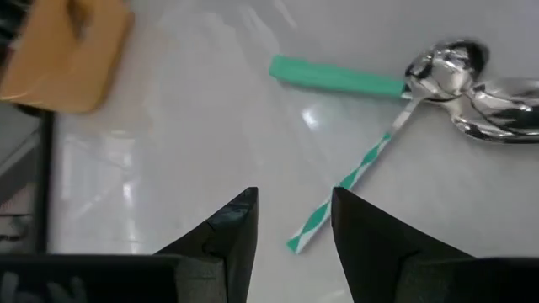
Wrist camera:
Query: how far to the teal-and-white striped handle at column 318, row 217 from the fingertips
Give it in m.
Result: 0.079 meters
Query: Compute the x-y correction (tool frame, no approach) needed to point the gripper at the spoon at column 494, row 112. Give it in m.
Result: right: 0.108 meters, up: 0.027 meters
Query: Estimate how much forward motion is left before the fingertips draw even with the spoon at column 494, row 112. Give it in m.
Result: 0.046 meters
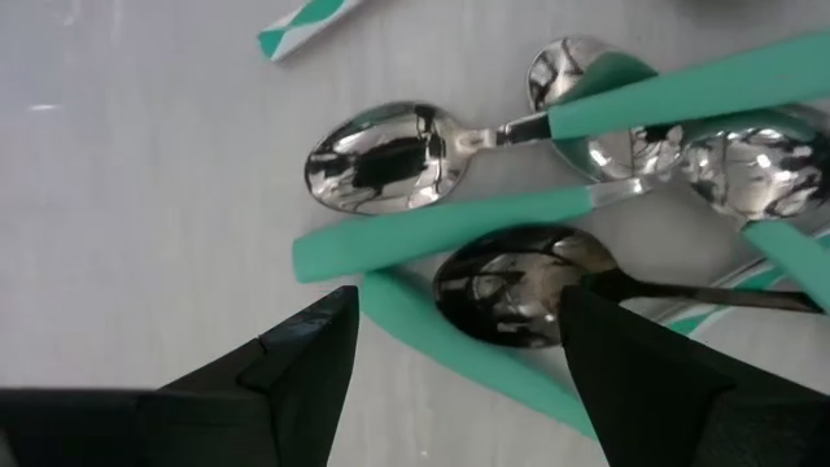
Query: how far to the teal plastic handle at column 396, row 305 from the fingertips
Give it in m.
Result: 0.046 meters
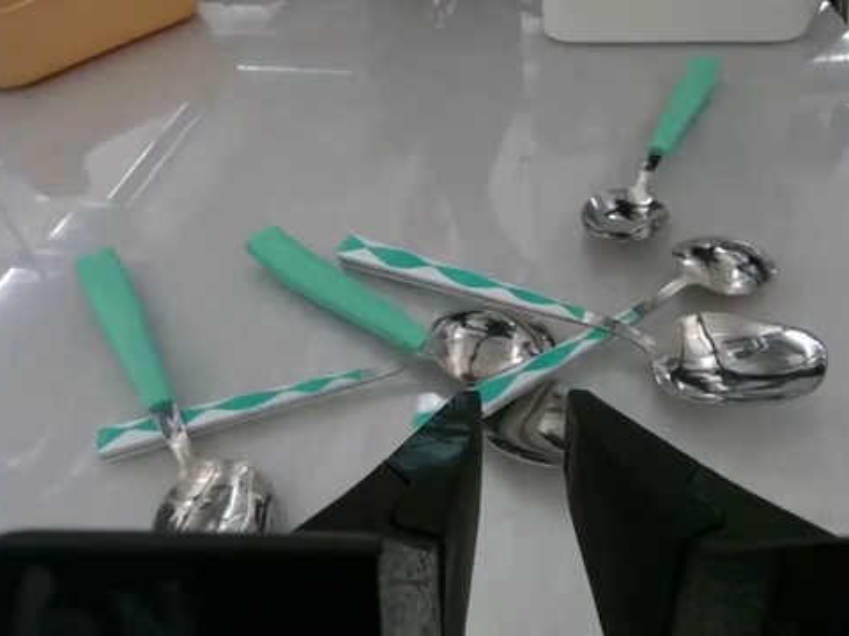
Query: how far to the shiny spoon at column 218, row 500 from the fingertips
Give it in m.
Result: 0.124 meters
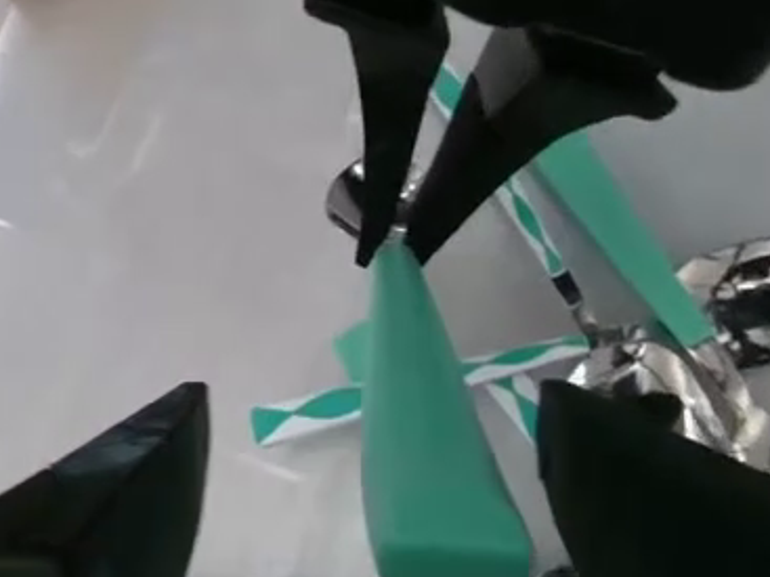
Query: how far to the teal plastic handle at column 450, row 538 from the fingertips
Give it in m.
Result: 0.031 meters
